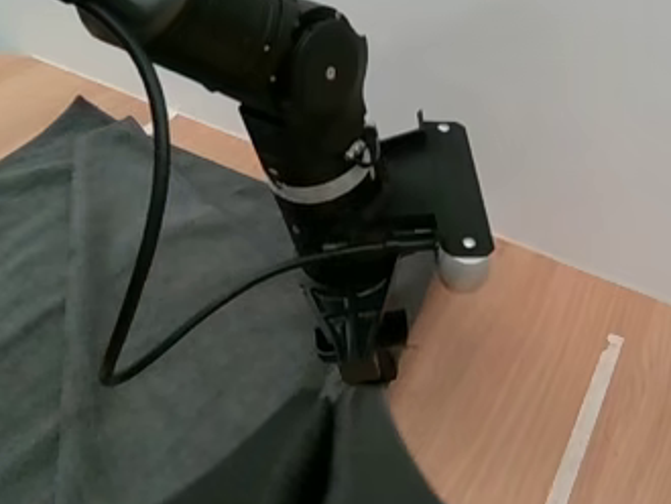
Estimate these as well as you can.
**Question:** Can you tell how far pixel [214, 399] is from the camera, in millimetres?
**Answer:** Close to 510 mm.

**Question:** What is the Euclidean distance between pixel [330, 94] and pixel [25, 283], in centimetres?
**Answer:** Around 31.0 cm.

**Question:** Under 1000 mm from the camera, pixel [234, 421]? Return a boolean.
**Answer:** true

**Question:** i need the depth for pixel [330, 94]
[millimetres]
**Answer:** I'd say 373 mm.

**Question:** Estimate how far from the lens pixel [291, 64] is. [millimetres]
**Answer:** Pixel [291, 64] sits about 356 mm away.

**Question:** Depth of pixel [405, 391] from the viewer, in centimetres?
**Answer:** The depth is 52.3 cm.

